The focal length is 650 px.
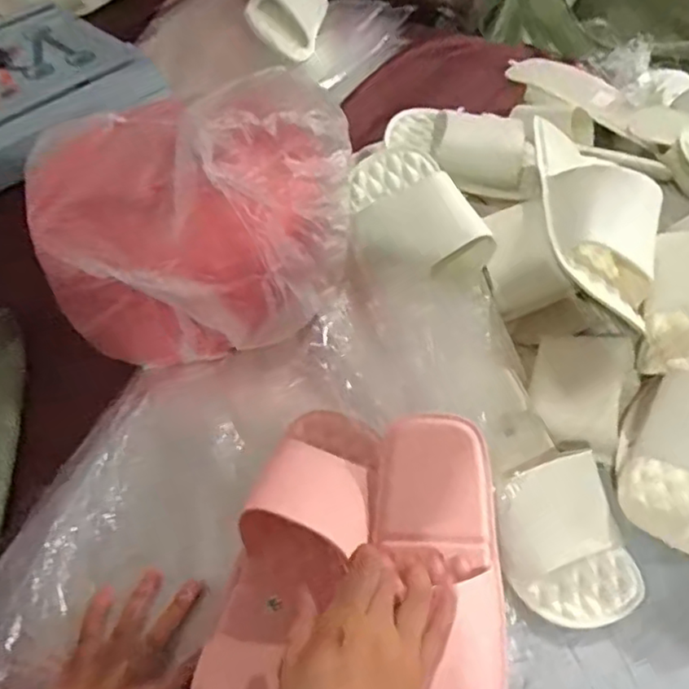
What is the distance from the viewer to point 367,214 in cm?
57.6

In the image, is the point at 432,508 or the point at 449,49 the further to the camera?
the point at 449,49

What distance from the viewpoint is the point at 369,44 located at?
3.047 feet

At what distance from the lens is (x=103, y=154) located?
61.8cm

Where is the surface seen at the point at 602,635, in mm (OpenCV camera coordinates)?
(185, 209, 464)

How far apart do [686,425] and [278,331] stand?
0.322 m

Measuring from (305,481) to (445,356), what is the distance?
0.481 feet

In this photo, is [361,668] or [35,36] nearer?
[361,668]

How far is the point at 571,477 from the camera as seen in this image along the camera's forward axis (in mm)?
489

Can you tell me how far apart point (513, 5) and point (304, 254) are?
78.6 cm

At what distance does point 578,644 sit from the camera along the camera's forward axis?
0.461 meters

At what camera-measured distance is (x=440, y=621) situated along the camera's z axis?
1.244 feet

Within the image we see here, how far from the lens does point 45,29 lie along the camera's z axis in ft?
2.736

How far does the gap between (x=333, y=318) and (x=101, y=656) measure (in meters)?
0.295

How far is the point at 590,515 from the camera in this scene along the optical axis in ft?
1.589

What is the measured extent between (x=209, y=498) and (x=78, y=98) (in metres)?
0.530

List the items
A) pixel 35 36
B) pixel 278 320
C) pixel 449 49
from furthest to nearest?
pixel 449 49, pixel 35 36, pixel 278 320

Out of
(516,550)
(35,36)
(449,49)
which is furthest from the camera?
(449,49)

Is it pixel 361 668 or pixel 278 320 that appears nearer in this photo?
pixel 361 668

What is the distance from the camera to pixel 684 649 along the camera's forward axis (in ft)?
1.499

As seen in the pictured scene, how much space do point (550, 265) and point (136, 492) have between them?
0.397 metres

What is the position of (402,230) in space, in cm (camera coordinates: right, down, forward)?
(4.9, -9.7, 54.9)

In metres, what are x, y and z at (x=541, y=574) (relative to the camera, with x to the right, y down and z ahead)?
(0.147, 0.171, 0.479)
